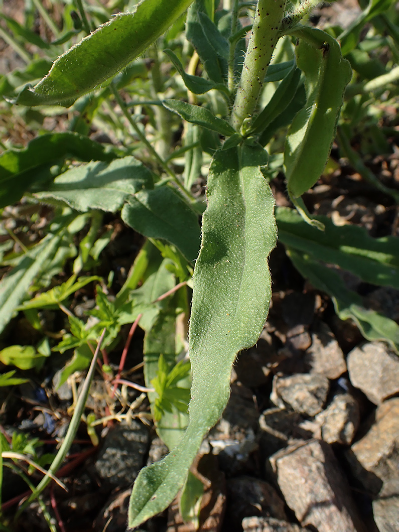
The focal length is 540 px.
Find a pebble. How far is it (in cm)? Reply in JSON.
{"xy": [123, 453], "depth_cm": 18.1}
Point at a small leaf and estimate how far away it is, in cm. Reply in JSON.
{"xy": [316, 108], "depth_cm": 14.9}
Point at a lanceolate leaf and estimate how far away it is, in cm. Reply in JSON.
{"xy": [219, 310], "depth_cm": 13.7}
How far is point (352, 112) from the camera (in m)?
0.246
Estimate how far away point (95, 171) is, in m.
0.195
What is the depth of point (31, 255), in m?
0.216
